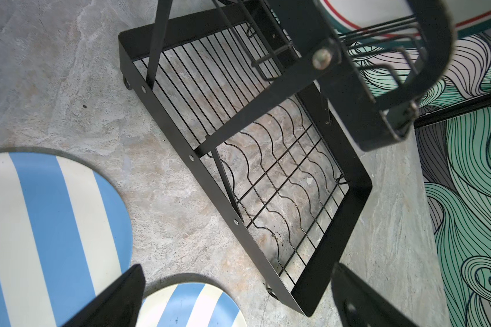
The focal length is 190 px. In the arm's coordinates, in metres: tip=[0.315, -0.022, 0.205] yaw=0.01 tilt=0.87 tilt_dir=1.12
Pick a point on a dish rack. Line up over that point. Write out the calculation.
Dish rack: pixel (227, 71)
Where the gripper would land: (171, 237)
Gap right in the image ~ 0.073 m
Gap up in the image ~ 0.261 m
Image right, in the arm's axes = (cos(yaw), sin(yaw)) = (cos(0.01), sin(0.01)) = (1.000, 0.010)
Image up, in the arm's axes = (-sin(yaw), cos(yaw)) = (-0.010, 1.000)
Move = gap right * image right + gap up * image up = 0.073 * (1.000, 0.010) + 0.261 * (-0.010, 1.000) = (0.070, 0.262) m
Target = tip + move = (0.315, -0.022) + (0.070, 0.262) = (0.385, 0.240) m
Distance to move = sqrt(0.070**2 + 0.262**2) = 0.271 m
Lined up already (within 0.02 m)? 0.271 >= 0.02, so no
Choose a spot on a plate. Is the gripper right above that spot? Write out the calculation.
Plate: pixel (192, 305)
Where the gripper would land: (171, 237)
Gap right in the image ~ 0.035 m
Gap up in the image ~ -0.080 m
Image right, in the arm's axes = (cos(yaw), sin(yaw)) = (cos(0.01), sin(0.01)) = (1.000, 0.010)
Image up, in the arm's axes = (-sin(yaw), cos(yaw)) = (-0.010, 1.000)
Move = gap right * image right + gap up * image up = 0.035 * (1.000, 0.010) + (-0.080) * (-0.010, 1.000) = (0.036, -0.080) m
Target = tip + move = (0.315, -0.022) + (0.036, -0.080) = (0.351, -0.102) m
Distance to move = sqrt(0.036**2 + (-0.080)**2) = 0.088 m
Lined up (within 0.02 m)? 0.088 >= 0.02, so no
